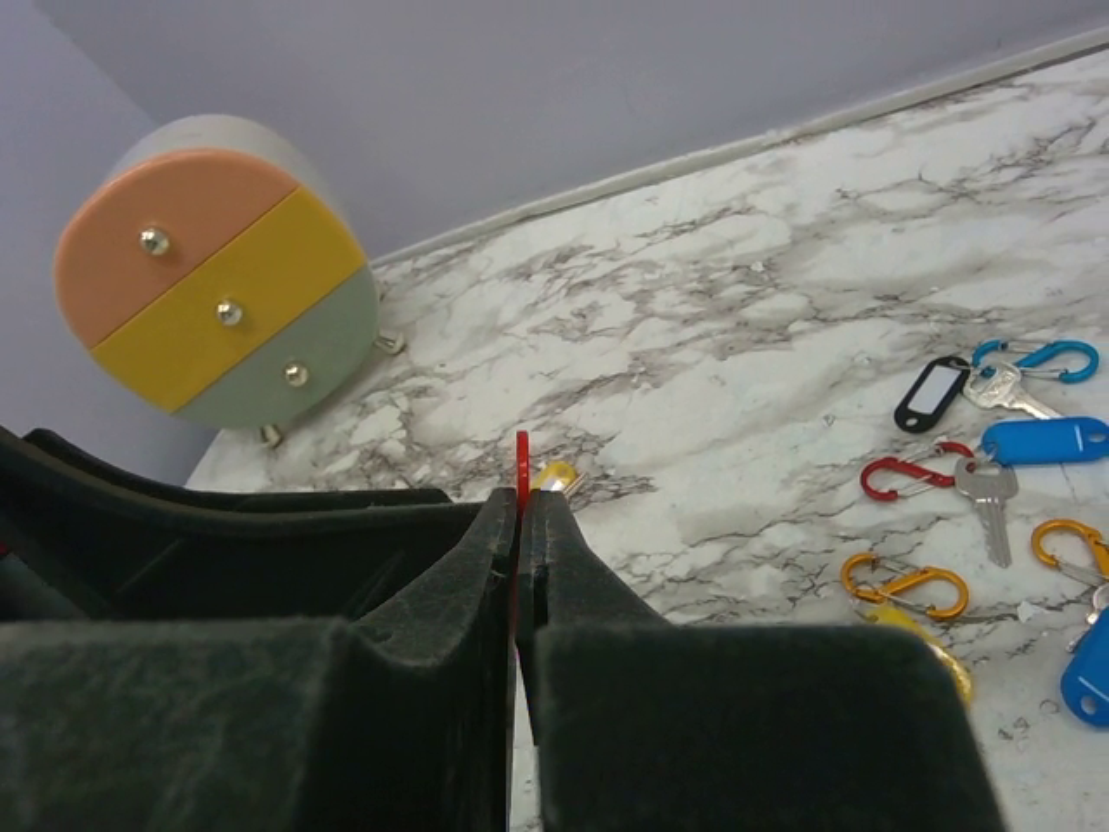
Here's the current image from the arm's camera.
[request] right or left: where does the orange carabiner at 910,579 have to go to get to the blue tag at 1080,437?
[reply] right
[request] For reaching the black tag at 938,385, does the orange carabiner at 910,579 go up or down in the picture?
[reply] up
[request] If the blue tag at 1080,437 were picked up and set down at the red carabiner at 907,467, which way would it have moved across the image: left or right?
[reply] left
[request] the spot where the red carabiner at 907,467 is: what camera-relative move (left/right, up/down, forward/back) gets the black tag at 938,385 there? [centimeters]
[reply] left: 2.7, down: 4.0, back: 2.0
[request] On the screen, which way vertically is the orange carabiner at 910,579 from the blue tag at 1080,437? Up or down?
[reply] down
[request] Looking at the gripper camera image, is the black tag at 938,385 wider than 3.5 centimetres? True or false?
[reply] False.
